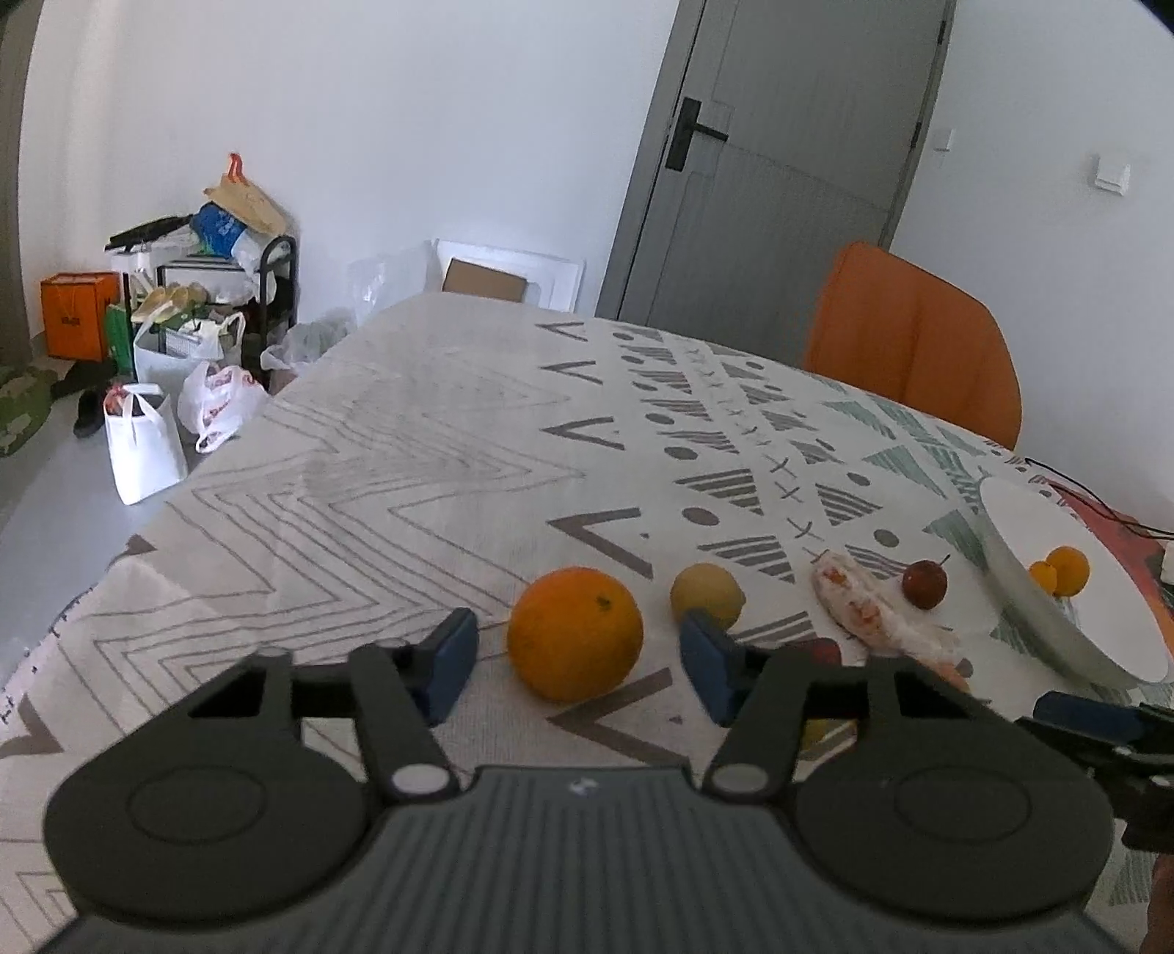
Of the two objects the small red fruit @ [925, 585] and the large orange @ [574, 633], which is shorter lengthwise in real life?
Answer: the small red fruit
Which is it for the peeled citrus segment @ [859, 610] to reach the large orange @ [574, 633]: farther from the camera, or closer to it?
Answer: closer
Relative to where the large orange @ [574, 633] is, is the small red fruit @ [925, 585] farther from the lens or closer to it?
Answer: farther
